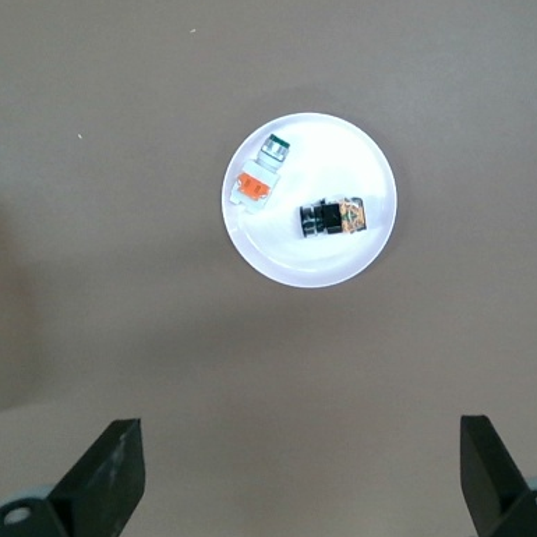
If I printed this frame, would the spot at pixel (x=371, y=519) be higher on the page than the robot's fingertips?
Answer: no
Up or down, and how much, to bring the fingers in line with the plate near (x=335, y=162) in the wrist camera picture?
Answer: up by 0.084 m
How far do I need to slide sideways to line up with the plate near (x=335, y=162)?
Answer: right by 0.014 m
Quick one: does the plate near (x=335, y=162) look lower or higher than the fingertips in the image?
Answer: higher
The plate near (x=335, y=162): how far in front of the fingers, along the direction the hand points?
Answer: 0.427 m
